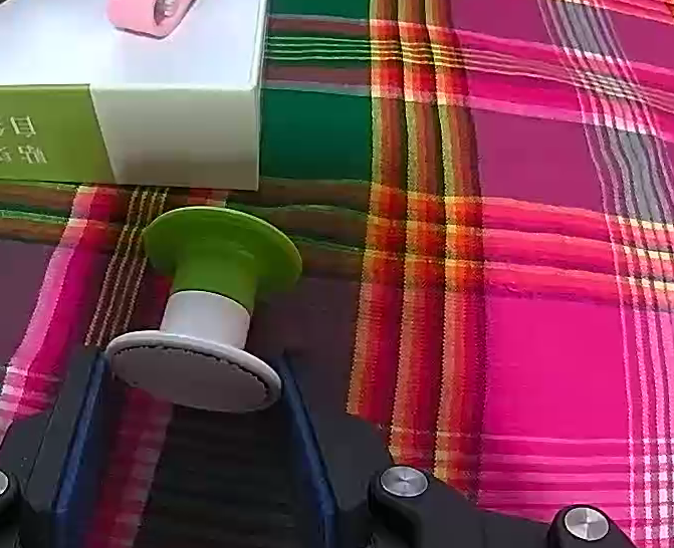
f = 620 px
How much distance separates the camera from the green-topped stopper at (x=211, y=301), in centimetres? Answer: 11.4 centimetres
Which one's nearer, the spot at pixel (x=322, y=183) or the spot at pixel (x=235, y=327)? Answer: the spot at pixel (x=235, y=327)
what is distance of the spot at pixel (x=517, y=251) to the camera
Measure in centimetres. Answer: 15.6 centimetres
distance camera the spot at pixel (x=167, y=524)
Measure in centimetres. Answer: 11.4 centimetres
